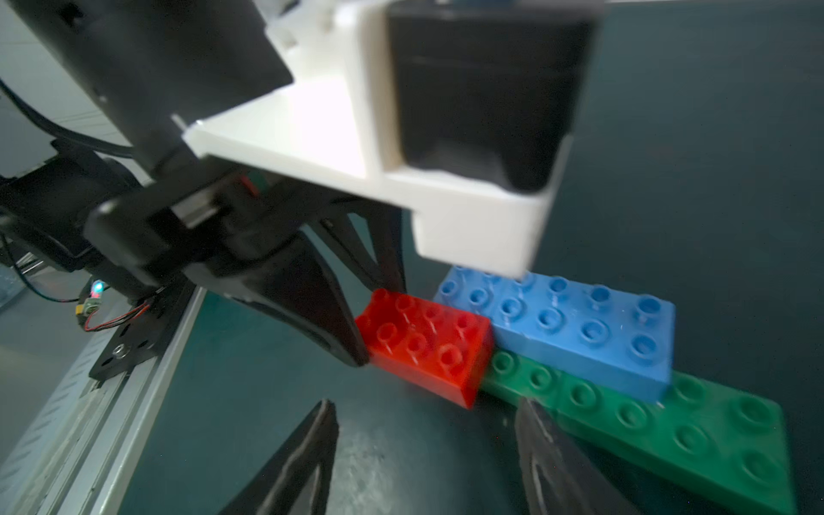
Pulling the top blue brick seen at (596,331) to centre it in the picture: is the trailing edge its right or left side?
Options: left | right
right
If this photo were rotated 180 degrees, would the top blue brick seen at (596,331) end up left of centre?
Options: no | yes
yes
